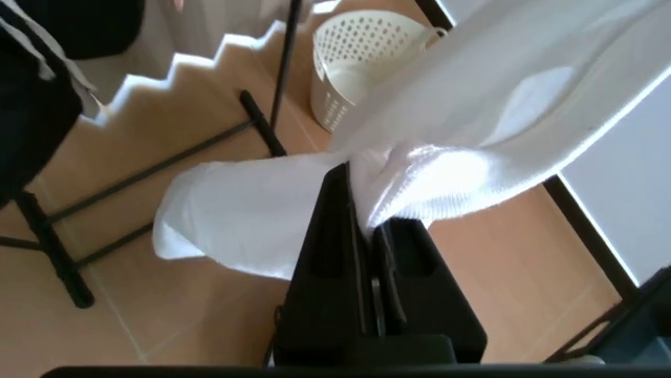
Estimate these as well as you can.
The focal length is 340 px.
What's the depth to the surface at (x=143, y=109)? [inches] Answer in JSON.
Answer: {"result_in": 46.3}
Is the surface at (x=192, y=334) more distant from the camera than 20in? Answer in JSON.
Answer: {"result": true}
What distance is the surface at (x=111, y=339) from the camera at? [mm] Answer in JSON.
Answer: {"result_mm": 1003}
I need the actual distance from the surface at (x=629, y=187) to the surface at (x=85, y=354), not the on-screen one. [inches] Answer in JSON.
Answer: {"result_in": 73.3}
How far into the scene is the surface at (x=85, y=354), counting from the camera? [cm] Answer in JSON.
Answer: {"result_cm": 98.0}
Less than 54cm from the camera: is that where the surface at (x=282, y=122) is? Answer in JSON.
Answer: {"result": false}
